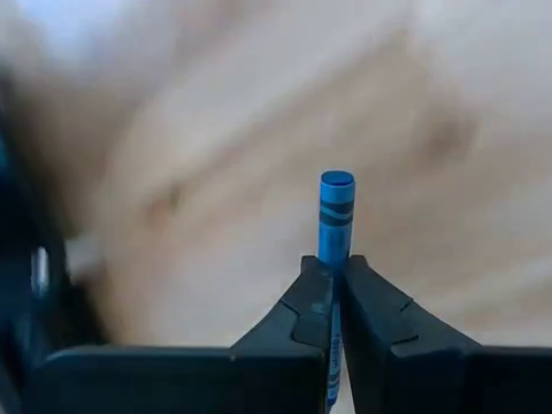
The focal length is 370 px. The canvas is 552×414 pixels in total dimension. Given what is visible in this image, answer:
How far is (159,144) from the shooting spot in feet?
0.517

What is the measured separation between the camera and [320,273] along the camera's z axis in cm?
9.0

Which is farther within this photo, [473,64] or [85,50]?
[85,50]

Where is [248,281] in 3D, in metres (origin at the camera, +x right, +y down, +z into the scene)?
(-0.010, 0.030, 0.150)

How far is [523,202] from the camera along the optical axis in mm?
105

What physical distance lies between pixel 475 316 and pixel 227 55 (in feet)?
0.410

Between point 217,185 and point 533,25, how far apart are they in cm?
11.5

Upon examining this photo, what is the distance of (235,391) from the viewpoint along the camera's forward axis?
0.035 meters

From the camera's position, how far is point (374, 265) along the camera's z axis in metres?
0.127

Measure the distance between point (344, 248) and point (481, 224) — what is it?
0.048m

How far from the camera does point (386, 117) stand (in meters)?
0.118

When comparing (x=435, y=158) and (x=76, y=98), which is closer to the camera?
(x=435, y=158)

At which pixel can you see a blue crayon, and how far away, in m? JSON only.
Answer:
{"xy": [336, 213], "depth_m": 0.093}

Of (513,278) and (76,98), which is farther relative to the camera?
(76,98)

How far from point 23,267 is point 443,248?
17.4 cm

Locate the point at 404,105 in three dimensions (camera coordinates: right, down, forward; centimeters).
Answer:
(4.1, -3.2, 11.5)

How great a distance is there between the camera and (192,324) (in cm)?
16.5

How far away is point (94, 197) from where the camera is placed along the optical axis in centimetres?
17.8
